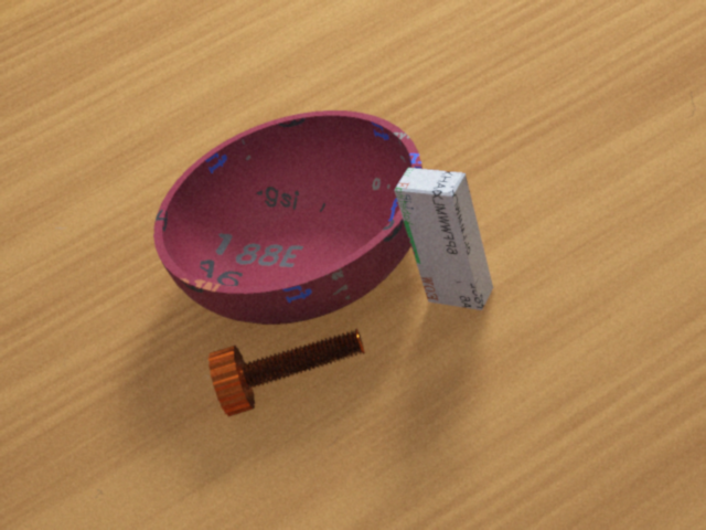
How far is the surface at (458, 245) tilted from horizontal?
~90 degrees.
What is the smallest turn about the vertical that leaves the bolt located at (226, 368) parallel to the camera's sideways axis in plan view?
~9 degrees.
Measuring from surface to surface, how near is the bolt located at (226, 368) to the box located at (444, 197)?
~3 cm.
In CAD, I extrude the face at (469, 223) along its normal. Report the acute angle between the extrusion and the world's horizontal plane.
~0 degrees.
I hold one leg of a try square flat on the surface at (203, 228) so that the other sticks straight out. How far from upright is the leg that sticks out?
~56 degrees.
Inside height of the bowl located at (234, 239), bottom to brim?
~3 cm.
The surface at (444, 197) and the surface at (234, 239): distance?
~12 cm.
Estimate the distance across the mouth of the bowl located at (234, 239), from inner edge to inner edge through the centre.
~10 cm.
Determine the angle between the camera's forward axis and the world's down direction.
~50 degrees.
